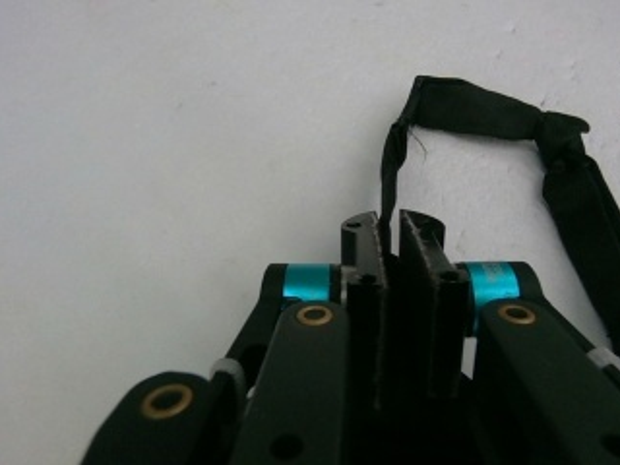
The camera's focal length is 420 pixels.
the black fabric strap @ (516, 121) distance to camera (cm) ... 12.5
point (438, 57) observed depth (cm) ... 15.8
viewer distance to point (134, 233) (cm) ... 12.3
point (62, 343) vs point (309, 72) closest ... point (62, 343)
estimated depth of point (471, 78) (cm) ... 15.1
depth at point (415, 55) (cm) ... 15.9
